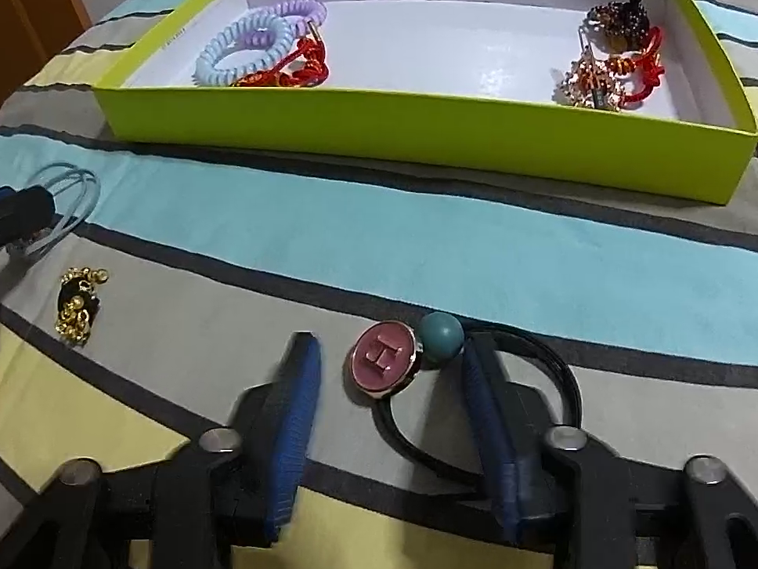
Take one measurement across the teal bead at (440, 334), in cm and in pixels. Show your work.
True size ≈ 1.3 cm
Opposite edges: (434, 312), (448, 361)
Size in pixels = √((448 − 434)² + (361 − 312)²) = 51 px
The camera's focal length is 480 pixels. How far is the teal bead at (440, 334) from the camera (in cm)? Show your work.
Distance from the camera = focal length × true size ÷ size in pixels = 480 × 1.3 ÷ 51 = 12.2 cm
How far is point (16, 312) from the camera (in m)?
0.154
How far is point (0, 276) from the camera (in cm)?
17.0
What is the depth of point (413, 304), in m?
0.139
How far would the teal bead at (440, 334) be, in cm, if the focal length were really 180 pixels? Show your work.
Distance from the camera = focal length × true size ÷ size in pixels = 180 × 1.3 ÷ 51 = 4.6 cm
